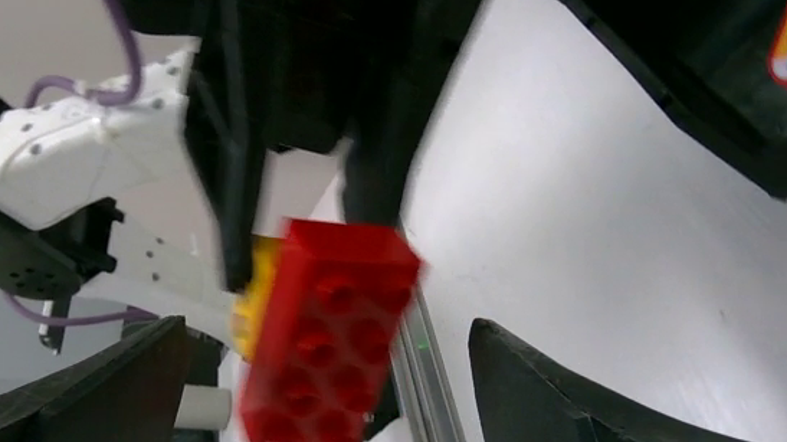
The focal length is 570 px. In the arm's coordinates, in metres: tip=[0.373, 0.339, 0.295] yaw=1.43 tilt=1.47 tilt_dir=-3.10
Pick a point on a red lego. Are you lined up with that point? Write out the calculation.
Red lego: at (344, 282)
Spot straight below the gripper: (326, 328)
Error right in the image ≈ 0.026 m
Error up in the image ≈ 0.000 m
Image right, in the arm's axes = (cos(yaw), sin(yaw)) = (cos(1.43), sin(1.43)) = (0.140, 0.990)
Image up, in the arm's axes = (-sin(yaw), cos(yaw)) = (-0.990, 0.140)
Move = error right · image right + error up · image up = 0.026 · (0.140, 0.990) + 0.000 · (-0.990, 0.140) = (0.004, 0.026) m
Goal = tip + move = (0.373, 0.339) + (0.004, 0.026) = (0.377, 0.365) m
Distance to move = √(0.004² + 0.026²) = 0.026 m
Lined up (within 0.02 m)? 0.026 ≥ 0.02, so no
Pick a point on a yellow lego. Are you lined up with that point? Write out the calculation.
Yellow lego: at (252, 303)
Spot straight below the gripper: (326, 328)
Error right in the image ≈ -0.013 m
Error up in the image ≈ 0.008 m
Image right, in the arm's axes = (cos(yaw), sin(yaw)) = (cos(1.43), sin(1.43)) = (0.140, 0.990)
Image up, in the arm's axes = (-sin(yaw), cos(yaw)) = (-0.990, 0.140)
Move = error right · image right + error up · image up = -0.013 · (0.140, 0.990) + 0.008 · (-0.990, 0.140) = (-0.010, -0.012) m
Goal = tip + move = (0.373, 0.339) + (-0.010, -0.012) = (0.363, 0.327) m
Distance to move = √((-0.010)² + (-0.012)²) = 0.016 m
Lined up (within 0.02 m)? 0.016 < 0.02, so yes
